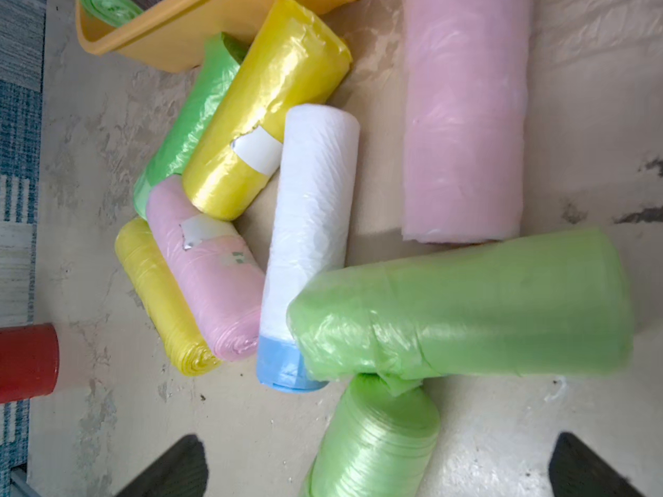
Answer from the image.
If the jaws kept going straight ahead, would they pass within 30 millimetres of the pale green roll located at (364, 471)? No
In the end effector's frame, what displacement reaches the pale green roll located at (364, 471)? Left 6 millimetres; down 60 millimetres; forward 39 millimetres
